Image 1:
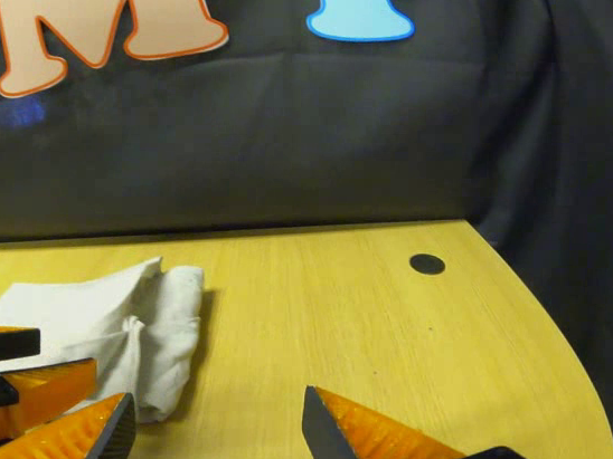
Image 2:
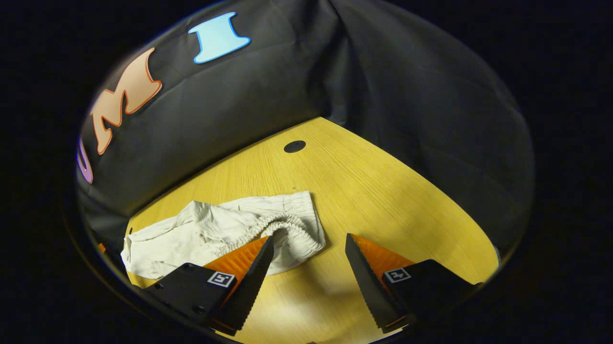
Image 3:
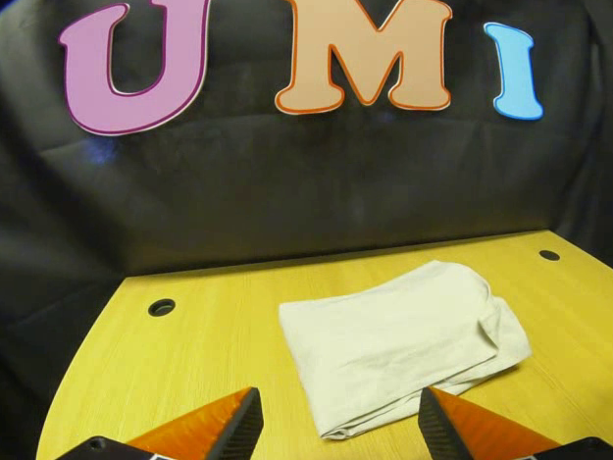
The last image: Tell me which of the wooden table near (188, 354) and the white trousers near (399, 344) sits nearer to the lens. The white trousers
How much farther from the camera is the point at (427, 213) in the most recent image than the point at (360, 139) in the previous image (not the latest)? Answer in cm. 25.6 centimetres
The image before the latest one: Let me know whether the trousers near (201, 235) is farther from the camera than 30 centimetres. No
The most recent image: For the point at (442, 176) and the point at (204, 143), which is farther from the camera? The point at (442, 176)
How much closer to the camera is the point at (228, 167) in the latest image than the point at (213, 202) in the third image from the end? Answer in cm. 8.0 centimetres
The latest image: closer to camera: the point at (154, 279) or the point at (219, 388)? The point at (219, 388)
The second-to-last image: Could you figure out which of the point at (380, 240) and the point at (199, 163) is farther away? The point at (199, 163)
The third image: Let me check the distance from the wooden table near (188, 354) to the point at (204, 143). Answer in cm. 36.3 centimetres
